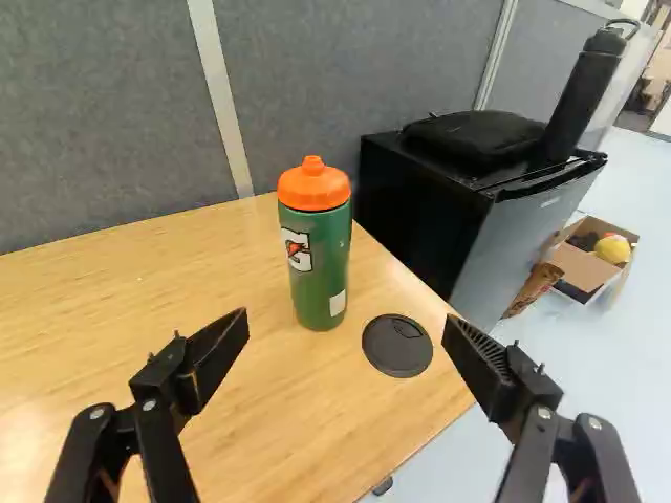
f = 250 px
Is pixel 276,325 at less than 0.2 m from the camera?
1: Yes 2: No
2
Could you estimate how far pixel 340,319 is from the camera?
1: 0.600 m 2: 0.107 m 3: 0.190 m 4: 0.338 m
4
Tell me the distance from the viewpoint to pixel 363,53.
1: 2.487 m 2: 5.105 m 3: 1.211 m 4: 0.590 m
4
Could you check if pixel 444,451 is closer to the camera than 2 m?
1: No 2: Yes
2
